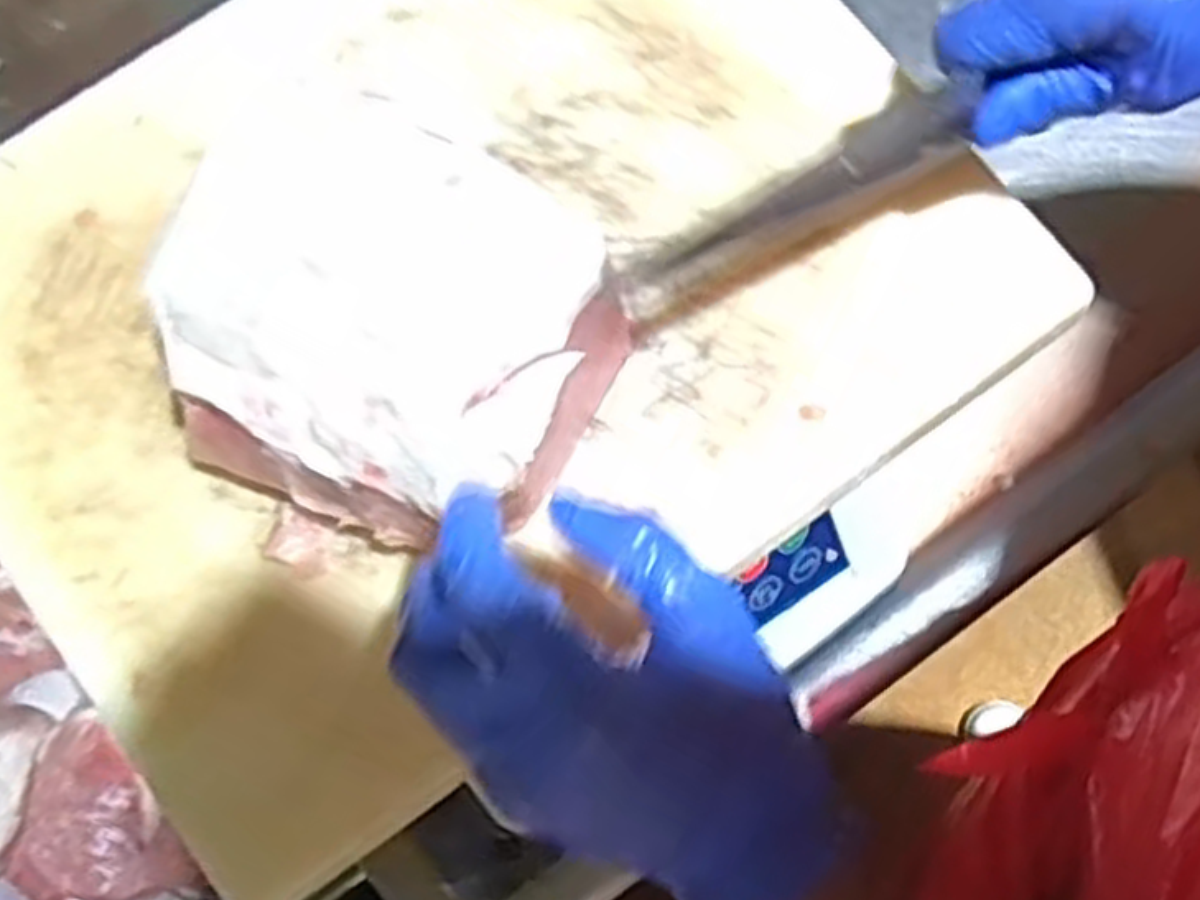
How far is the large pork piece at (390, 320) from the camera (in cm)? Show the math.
Edge pixels: (170, 220), (586, 428)
Real size ≈ 15.7 cm
Apparent size = sqrt((586 - 170)^2 + (428 - 220)^2) = 465 px
Focal length ≈ 1200 px
Distance from the camera = focal length * real size / apparent size = 1200 * 15.7 / 465 = 40.5 cm
